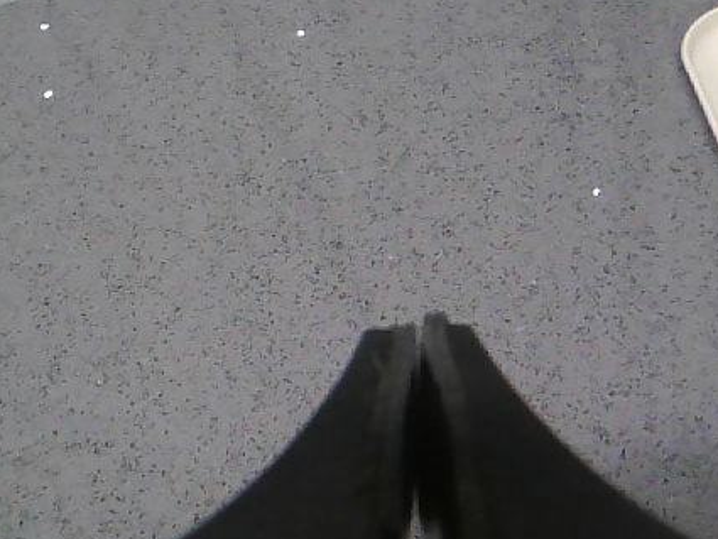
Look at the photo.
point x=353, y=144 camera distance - 49.8cm
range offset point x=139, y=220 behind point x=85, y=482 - 7.7cm
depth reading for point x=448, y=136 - 47.9cm
